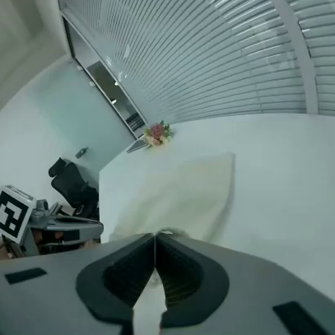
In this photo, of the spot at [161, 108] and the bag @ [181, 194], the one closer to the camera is the bag @ [181, 194].
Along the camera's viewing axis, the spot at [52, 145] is 1426 mm out.
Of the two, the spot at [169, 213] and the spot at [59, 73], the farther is the spot at [59, 73].
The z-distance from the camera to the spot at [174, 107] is 687 mm.
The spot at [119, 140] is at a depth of 1937 mm.
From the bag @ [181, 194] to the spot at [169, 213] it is 53 mm.
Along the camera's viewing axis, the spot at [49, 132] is 1369 mm out.
